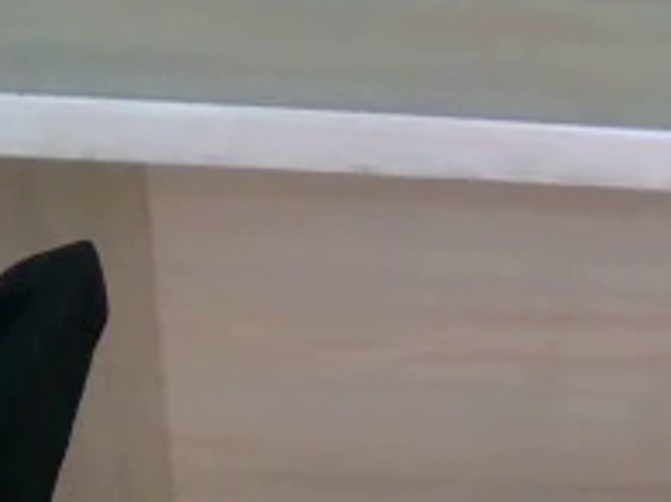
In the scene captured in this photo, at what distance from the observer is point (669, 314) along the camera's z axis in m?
0.918

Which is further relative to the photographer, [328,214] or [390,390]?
[390,390]

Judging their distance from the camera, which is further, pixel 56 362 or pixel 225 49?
pixel 225 49

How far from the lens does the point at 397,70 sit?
0.323 meters

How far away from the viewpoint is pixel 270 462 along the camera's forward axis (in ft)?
3.368

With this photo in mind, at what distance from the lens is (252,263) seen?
2.939ft

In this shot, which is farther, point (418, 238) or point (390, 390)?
point (390, 390)

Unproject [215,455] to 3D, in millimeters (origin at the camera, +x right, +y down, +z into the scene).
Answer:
(-104, 188, 1025)

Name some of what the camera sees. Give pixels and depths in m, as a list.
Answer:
- light wooden counter [397,12]: 0.363 m

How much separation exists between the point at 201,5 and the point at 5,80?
7.4 centimetres

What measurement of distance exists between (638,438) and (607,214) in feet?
0.813

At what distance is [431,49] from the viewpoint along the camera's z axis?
0.336m

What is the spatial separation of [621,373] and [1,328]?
2.932 ft

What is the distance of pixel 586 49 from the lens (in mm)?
342

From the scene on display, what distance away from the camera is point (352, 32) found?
13.54 inches

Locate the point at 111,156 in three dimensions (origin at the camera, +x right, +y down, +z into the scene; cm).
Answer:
(-5.6, -2.4, 30.2)

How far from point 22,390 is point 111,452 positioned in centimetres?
72.4

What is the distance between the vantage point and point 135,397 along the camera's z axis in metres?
0.873
